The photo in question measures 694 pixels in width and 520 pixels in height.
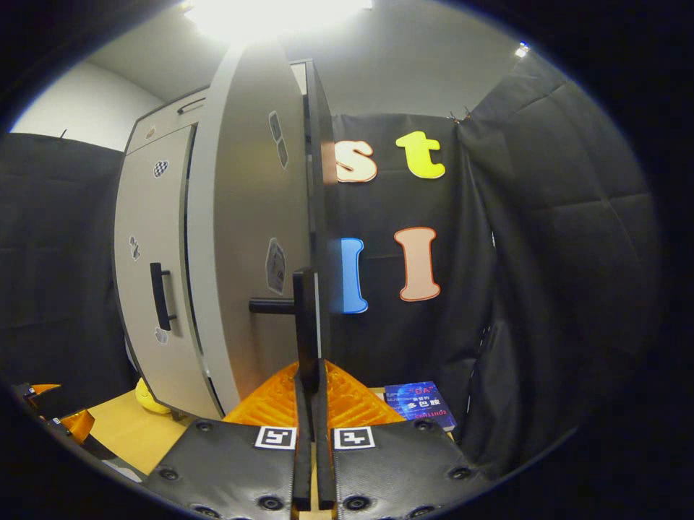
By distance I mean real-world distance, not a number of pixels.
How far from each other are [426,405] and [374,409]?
0.310 feet

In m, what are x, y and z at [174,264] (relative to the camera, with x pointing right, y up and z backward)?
(-0.103, -0.003, -0.112)

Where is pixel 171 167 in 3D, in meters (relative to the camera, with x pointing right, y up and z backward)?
(-0.109, 0.070, -0.106)

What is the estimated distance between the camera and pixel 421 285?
22.75 inches

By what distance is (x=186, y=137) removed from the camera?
0.345 ft

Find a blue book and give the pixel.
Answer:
(423, 414)

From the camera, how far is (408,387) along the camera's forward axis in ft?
0.584

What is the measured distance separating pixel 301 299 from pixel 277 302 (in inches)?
0.56

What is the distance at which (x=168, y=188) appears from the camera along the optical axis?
10.8 cm

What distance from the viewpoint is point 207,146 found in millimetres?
87

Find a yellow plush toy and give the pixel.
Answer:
(149, 400)

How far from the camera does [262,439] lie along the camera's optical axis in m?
0.048

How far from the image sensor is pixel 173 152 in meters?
0.106

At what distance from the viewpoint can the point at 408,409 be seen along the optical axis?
0.469ft

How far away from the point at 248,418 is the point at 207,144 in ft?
0.486
